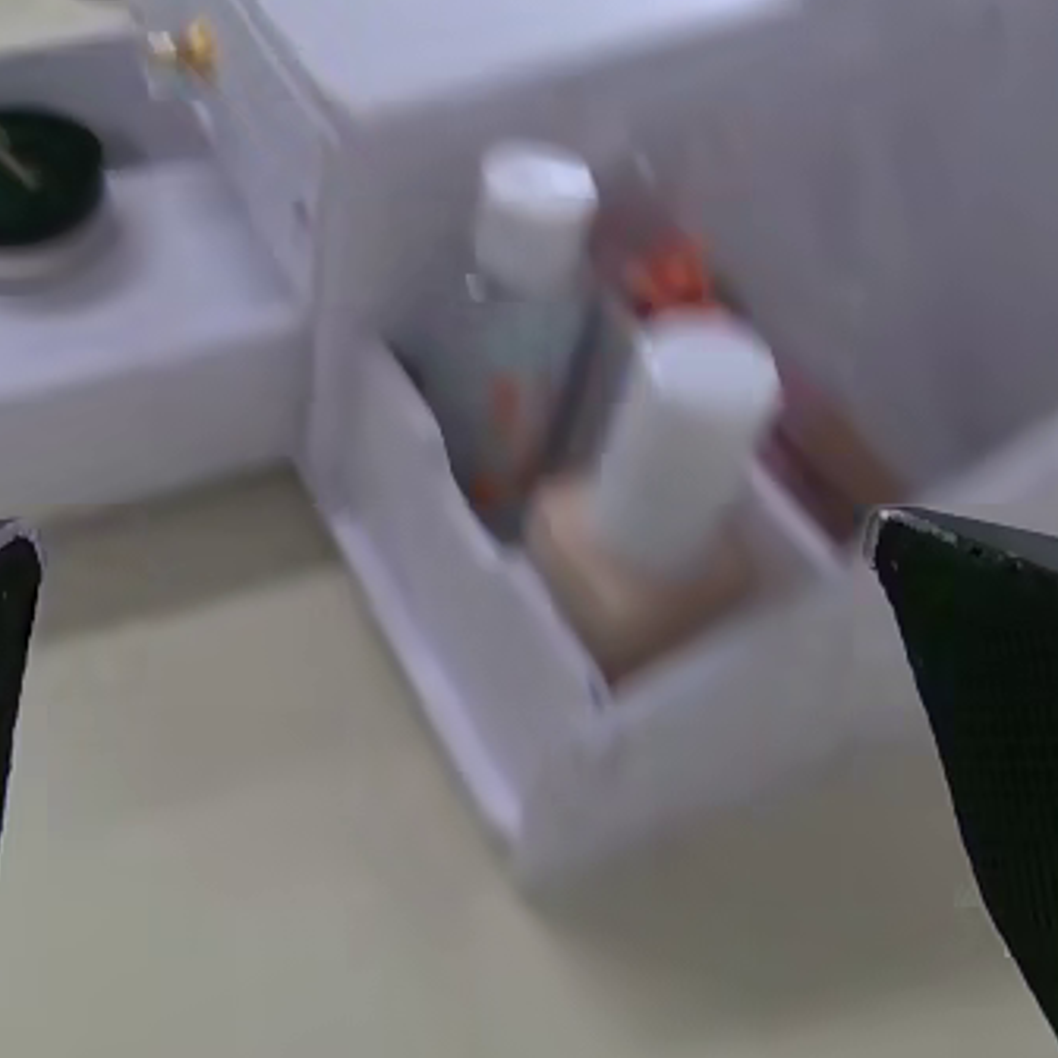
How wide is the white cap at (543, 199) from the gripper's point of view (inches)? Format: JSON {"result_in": 0.9}
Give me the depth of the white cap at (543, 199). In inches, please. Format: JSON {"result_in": 9.9}
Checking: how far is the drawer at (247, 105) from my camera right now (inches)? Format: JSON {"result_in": 11.8}
